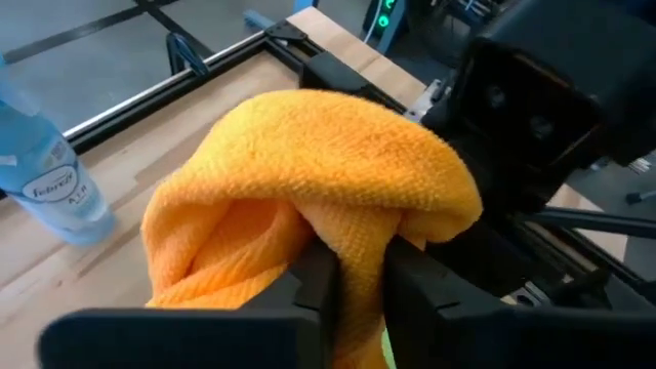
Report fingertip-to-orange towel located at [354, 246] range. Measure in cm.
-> 2.4 centimeters
